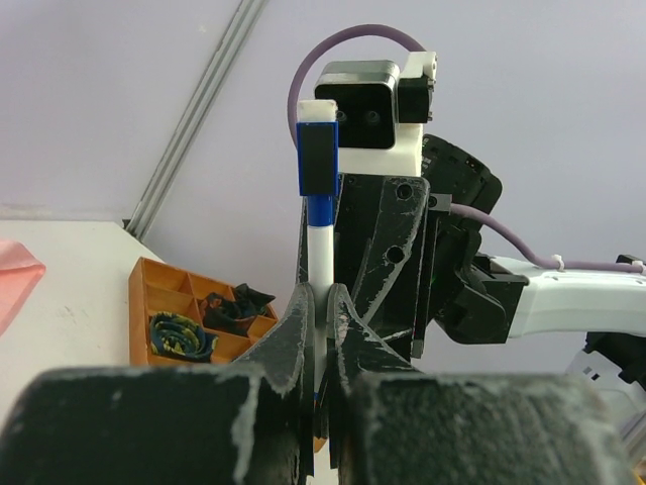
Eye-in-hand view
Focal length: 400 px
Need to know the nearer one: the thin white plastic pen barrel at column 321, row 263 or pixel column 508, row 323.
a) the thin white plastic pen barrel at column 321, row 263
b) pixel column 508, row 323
a

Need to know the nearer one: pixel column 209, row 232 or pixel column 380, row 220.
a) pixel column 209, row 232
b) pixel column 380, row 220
b

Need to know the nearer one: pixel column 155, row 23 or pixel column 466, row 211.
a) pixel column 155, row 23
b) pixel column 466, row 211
b

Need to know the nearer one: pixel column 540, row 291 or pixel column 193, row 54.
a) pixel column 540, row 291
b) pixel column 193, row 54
a

